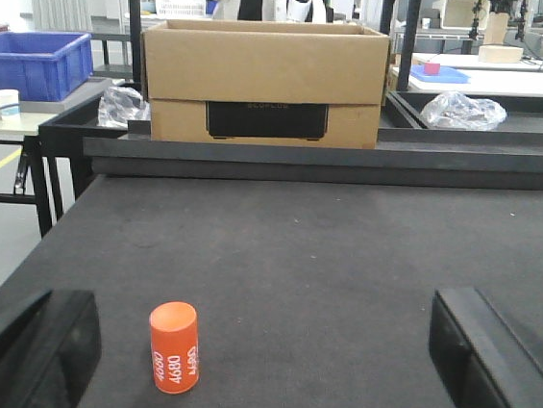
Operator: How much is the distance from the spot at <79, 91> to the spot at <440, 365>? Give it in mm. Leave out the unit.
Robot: 1817
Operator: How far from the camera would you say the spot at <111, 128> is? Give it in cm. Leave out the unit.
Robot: 134.7
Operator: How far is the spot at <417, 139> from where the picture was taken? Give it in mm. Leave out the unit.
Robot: 1213
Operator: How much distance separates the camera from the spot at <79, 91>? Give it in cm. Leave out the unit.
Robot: 170.7
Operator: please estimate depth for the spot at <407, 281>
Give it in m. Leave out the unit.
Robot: 0.686
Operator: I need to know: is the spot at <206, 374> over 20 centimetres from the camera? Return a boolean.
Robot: true
